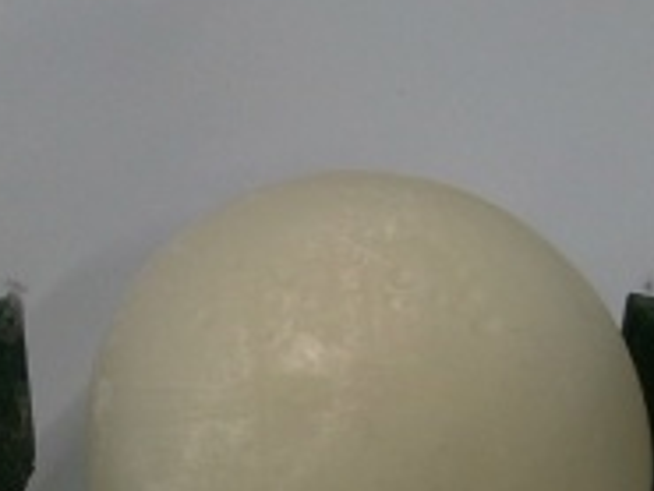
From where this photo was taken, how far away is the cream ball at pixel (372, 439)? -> Maybe 8.1 cm.
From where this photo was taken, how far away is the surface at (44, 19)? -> Approximately 14.8 cm.
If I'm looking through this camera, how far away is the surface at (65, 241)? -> 12.6 cm.
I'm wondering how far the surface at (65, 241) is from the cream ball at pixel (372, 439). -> Around 7.0 cm.
